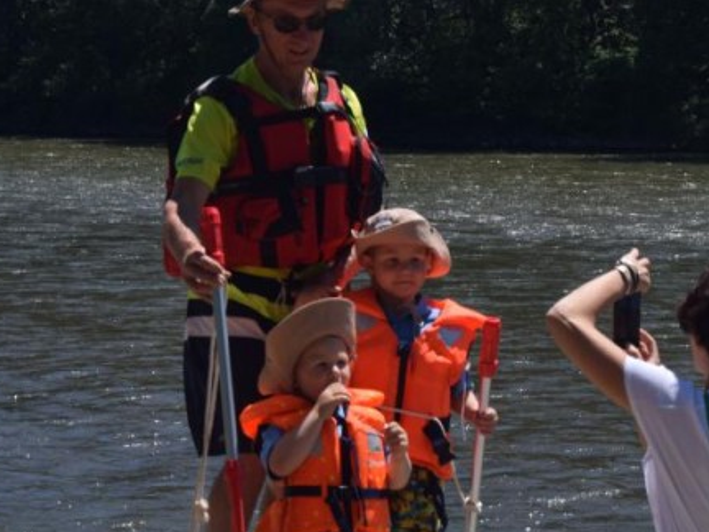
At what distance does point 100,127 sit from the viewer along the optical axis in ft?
187

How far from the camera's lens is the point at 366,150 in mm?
5960

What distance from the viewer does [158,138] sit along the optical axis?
172ft

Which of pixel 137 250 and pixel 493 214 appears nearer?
pixel 137 250

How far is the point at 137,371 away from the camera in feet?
49.2

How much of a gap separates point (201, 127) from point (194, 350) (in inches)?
25.2

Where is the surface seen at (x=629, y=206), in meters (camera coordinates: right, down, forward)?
(3.79, -0.83, 29.29)

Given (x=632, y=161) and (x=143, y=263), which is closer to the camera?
(x=143, y=263)

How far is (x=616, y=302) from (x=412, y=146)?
43.9 meters

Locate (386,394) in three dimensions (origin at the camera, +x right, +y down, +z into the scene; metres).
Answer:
(0.09, 0.35, 5.83)

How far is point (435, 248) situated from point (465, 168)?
3340cm

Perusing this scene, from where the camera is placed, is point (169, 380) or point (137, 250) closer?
point (169, 380)

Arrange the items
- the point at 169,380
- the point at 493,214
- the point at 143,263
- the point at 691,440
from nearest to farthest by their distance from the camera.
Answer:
the point at 691,440, the point at 169,380, the point at 143,263, the point at 493,214

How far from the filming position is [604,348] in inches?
174

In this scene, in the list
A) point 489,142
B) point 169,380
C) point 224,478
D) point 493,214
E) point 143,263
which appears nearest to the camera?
point 224,478

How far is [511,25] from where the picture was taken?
2117 inches

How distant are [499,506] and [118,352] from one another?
5.91 m

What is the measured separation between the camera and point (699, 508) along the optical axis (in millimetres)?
4447

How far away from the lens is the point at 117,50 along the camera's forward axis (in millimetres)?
59334

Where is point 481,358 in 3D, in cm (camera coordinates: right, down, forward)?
(35, 25, 584)

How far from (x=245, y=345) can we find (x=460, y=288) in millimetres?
14044

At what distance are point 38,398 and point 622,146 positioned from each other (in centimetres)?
3504

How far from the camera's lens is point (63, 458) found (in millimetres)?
11933
